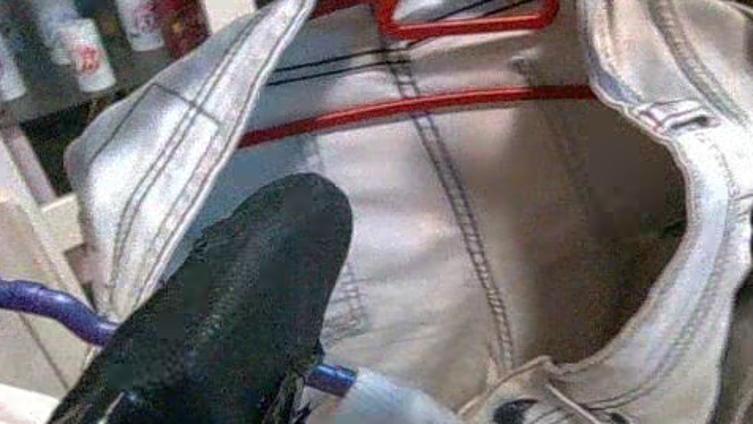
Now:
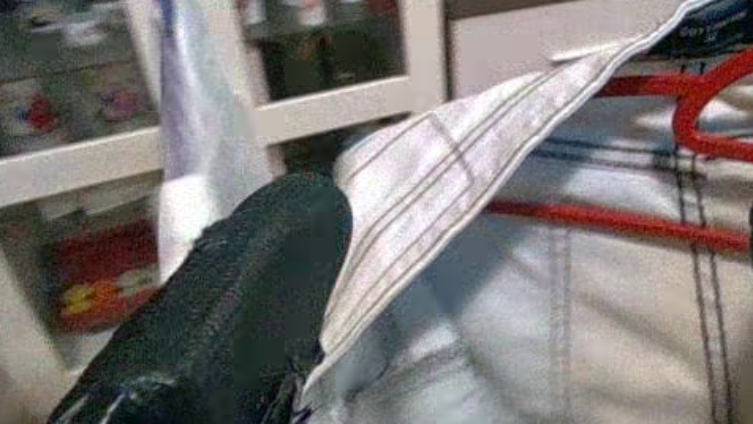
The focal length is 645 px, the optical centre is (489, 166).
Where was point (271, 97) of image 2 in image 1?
[55, 192]
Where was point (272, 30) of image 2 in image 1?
[42, 104]
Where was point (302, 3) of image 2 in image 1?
[79, 65]
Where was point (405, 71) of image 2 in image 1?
hidden
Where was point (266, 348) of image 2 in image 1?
on the gripper
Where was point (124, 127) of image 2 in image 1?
out of view
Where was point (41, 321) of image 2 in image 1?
out of view
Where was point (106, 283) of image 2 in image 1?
out of view
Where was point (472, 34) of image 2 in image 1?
hidden
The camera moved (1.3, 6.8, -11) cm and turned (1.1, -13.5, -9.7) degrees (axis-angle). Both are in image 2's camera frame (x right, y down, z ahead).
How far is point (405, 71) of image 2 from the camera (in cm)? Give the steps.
In image 1: hidden, so can't triangulate
Estimated depth ≈ 95.7 cm
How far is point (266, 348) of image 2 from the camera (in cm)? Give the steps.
In image 1: it moves with the camera, so can't triangulate
Estimated depth ≈ 7.3 cm
